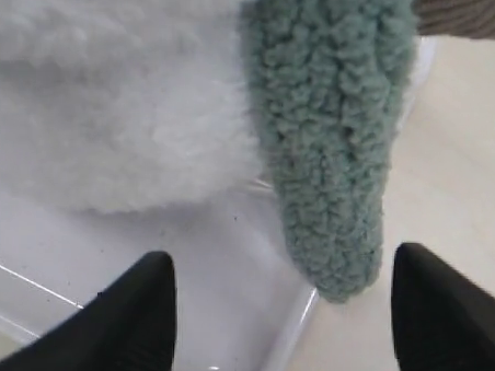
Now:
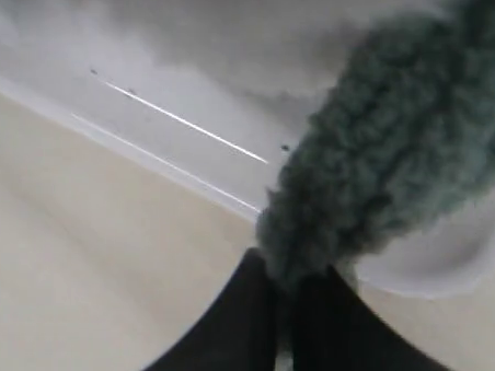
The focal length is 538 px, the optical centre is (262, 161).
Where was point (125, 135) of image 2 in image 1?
out of view
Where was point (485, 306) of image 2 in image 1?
out of view
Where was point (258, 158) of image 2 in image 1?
[74, 301]
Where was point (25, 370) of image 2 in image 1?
out of view
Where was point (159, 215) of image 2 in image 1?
out of view
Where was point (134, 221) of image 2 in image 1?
out of view
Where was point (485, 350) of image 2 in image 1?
out of view
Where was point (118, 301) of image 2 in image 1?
out of view
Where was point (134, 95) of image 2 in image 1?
out of view
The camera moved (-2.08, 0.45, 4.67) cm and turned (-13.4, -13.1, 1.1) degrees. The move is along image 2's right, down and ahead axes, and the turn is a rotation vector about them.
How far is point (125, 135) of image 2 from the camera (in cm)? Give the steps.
Same point in image 1: out of view, so can't triangulate
Estimated depth ≈ 19.0 cm
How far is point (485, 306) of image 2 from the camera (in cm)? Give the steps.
Same point in image 1: out of view, so can't triangulate
Estimated depth ≈ 17.7 cm
